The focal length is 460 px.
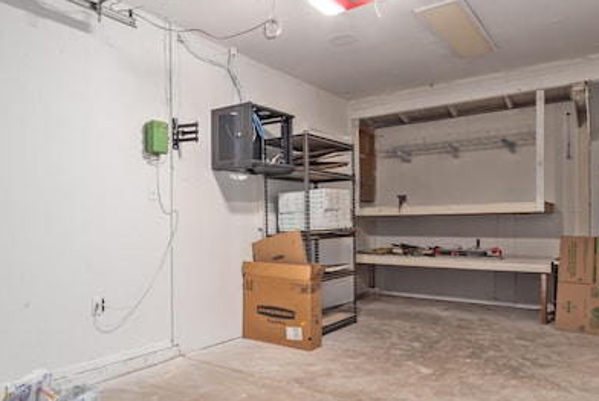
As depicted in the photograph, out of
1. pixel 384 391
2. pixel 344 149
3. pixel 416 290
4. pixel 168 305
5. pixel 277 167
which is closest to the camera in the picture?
pixel 384 391

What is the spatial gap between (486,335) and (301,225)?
1.84 metres

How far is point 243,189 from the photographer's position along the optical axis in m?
4.12

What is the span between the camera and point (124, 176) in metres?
3.01

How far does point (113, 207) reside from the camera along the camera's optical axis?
2.93 metres

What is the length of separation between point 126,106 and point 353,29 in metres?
1.86

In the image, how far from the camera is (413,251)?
17.9ft

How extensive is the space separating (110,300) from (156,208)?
0.73m

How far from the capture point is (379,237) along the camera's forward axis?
6.47m

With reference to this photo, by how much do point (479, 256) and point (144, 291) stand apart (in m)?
3.70

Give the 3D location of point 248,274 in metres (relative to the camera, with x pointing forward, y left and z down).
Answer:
(3.97, 0.46, 0.65)

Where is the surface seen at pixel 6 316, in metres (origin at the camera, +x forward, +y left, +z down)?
(2.30, 1.60, 0.63)

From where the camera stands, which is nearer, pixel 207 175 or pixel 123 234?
pixel 123 234

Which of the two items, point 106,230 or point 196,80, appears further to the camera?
point 196,80

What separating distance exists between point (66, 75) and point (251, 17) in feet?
4.59

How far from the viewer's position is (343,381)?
288 centimetres

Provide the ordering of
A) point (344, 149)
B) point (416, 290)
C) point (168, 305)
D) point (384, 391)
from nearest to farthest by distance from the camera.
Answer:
1. point (384, 391)
2. point (168, 305)
3. point (344, 149)
4. point (416, 290)

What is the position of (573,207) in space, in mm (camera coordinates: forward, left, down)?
(5320, -2859, 89)

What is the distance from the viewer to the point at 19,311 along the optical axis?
2.35 metres

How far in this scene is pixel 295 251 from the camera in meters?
3.88

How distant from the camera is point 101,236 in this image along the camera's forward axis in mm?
2831

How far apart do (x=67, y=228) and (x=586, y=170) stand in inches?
197

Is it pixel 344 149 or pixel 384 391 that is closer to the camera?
pixel 384 391
